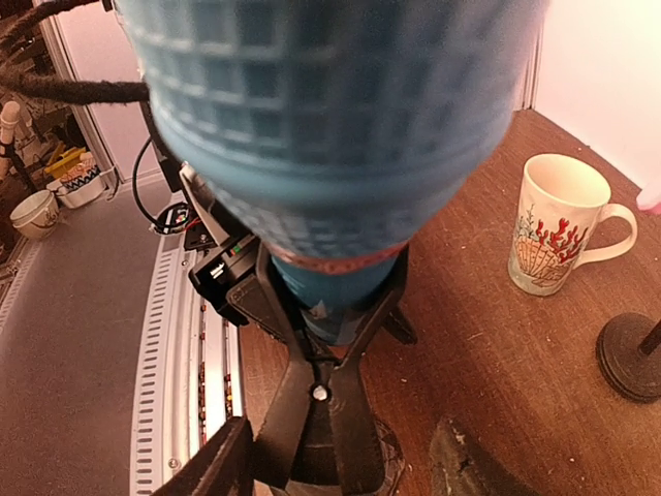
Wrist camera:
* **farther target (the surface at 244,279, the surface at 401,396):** the surface at 401,396
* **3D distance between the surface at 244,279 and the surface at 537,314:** 12.7 inches
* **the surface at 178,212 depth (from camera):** 21.9 inches
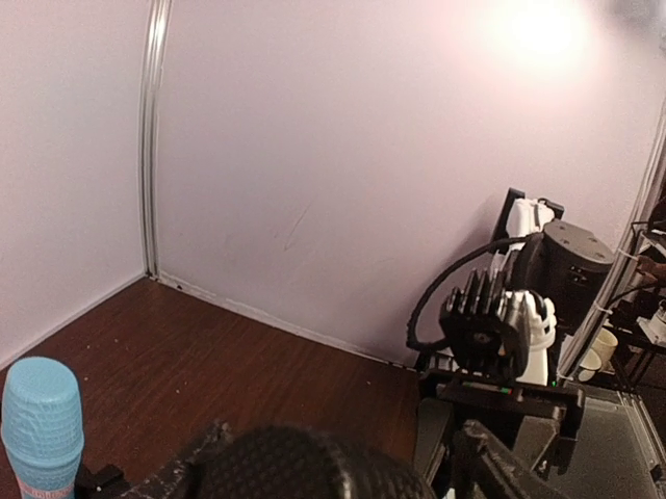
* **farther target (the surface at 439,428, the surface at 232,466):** the surface at 439,428
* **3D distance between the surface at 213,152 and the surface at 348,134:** 11.7 inches
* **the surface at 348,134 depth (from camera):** 23.7 inches
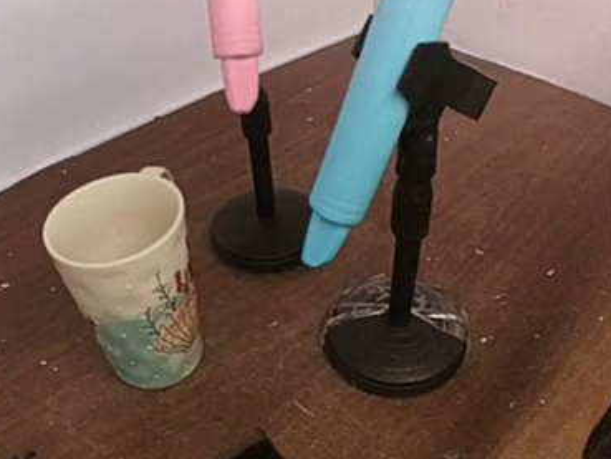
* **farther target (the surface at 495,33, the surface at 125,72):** the surface at 495,33
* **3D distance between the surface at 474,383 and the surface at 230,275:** 8.9 inches
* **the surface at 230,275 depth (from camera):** 19.1 inches
